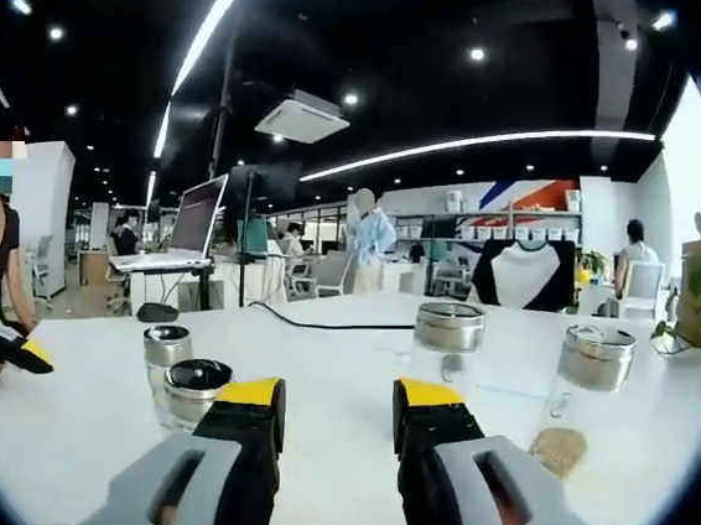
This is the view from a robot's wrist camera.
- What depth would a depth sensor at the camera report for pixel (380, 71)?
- 7.8 ft.
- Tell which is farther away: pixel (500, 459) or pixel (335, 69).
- Pixel (335, 69).
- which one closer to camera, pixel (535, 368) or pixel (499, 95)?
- Pixel (535, 368).
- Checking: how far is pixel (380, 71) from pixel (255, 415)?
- 10.6 ft.
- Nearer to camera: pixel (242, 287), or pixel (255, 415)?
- Pixel (255, 415).
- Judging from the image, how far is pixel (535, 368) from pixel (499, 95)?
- 11.3 ft.
